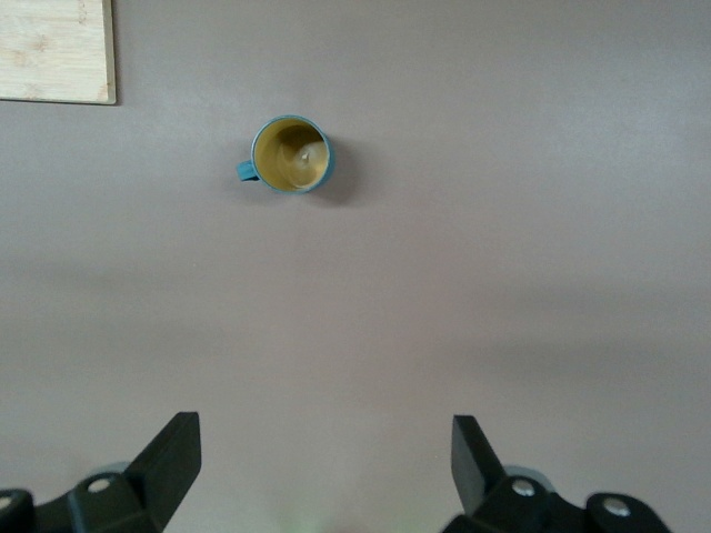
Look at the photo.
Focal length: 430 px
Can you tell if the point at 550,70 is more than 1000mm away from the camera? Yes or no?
no
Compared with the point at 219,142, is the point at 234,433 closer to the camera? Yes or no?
no
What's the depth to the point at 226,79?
529mm
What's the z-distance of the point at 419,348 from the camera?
580mm
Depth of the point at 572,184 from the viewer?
523mm
